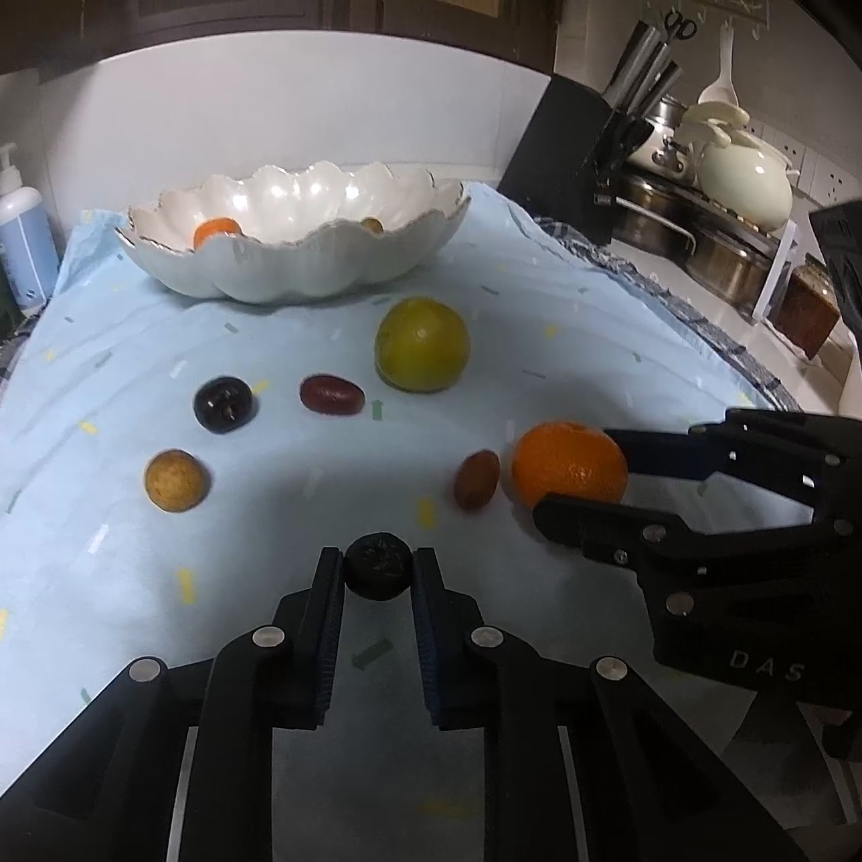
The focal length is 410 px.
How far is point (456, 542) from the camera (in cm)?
15.1
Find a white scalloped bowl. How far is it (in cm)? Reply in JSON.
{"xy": [305, 245], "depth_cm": 19.9}
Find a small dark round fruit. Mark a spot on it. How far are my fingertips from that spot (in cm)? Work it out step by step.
Where the fingertips would meet: pixel (376, 562), depth ~ 13.1 cm
Small dark round fruit: pixel (375, 569), depth ~ 11.4 cm
Forward = object depth - fingertip depth = 11.4 - 13.1 = -1.7 cm
Right of the fingertips ~ 0.0 cm
Down from the fingertips ~ -0.2 cm
Distance = sqrt(forward**2 + right**2 + down**2) = sqrt((-1.7)**2 + 0.0**2 + (-0.2)**2) = 1.7 cm
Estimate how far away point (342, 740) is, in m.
0.102
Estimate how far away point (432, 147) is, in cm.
44.1
